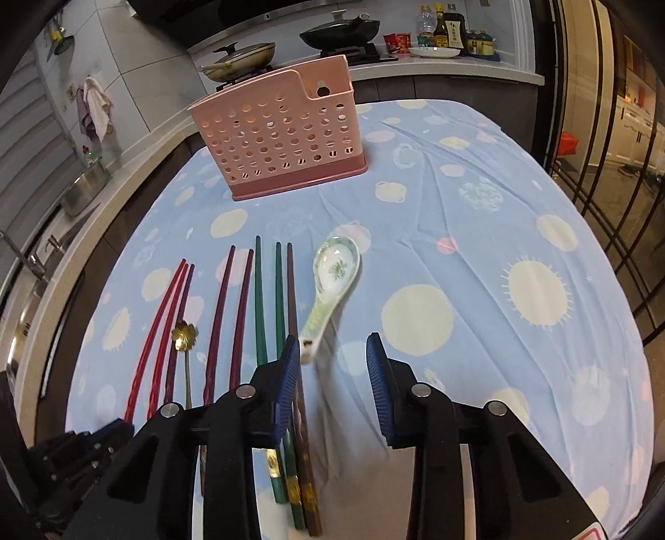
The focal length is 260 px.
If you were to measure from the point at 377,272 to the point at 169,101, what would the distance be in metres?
1.189

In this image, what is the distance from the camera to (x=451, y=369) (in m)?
0.144

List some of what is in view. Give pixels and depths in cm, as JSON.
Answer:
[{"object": "pink perforated plastic utensil holder", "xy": [283, 141], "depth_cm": 25.4}]

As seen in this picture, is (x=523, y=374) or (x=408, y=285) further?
(x=408, y=285)

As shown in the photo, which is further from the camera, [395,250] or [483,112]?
[483,112]

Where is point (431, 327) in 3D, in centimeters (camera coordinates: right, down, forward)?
(6.6, 3.3, 16.4)

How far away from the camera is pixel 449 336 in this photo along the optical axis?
0.157 metres

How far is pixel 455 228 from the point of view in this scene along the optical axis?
0.209 m

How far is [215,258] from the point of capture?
0.839ft

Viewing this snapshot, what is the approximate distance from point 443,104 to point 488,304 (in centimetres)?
46.2

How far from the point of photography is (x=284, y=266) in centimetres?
22.5

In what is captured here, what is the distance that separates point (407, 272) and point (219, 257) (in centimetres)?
19.0

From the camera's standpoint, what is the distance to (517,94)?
0.550 meters

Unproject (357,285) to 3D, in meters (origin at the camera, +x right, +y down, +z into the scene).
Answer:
(0.018, 0.005, 0.198)

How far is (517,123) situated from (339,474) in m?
1.108

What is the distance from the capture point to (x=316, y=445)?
133 millimetres

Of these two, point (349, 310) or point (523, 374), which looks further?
point (349, 310)

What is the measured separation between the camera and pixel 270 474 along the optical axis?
123mm
